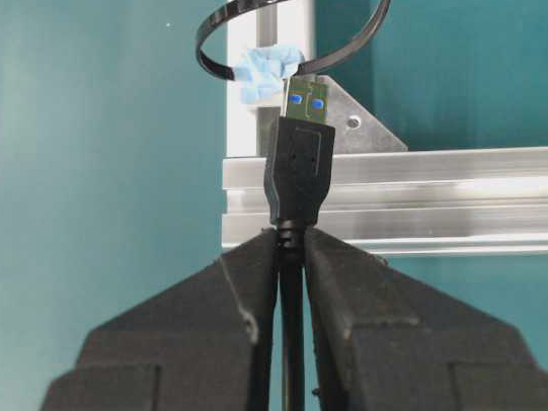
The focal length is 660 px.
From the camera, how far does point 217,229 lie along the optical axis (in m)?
0.24

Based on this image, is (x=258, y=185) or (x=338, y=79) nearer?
(x=258, y=185)

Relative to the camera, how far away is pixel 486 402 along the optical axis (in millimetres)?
69

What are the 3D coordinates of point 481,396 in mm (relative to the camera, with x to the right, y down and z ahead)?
(22, 20, 70)

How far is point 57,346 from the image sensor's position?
9.29 inches

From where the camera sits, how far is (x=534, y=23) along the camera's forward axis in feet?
0.84

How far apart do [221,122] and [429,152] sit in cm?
8.4

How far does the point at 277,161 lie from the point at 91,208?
4.49 inches

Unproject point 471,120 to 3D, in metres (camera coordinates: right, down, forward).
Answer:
(0.074, -0.031, 0.246)

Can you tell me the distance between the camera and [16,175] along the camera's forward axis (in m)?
0.26

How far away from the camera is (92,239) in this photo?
0.25 m

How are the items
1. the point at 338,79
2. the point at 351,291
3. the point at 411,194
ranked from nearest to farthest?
the point at 351,291
the point at 411,194
the point at 338,79

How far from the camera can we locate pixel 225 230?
8.30 inches

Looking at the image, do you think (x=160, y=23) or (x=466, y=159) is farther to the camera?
(x=160, y=23)

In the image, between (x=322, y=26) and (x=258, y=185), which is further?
(x=322, y=26)

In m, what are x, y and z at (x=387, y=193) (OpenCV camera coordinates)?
(0.037, -0.004, 0.212)

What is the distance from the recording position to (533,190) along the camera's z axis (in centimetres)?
21.1

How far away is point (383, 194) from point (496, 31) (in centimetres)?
9.2

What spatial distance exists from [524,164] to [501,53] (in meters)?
0.06

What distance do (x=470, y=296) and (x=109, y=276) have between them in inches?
5.09

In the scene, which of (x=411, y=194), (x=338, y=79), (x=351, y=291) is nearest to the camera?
(x=351, y=291)

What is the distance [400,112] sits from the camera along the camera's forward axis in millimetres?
250

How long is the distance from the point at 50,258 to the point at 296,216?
4.92 inches
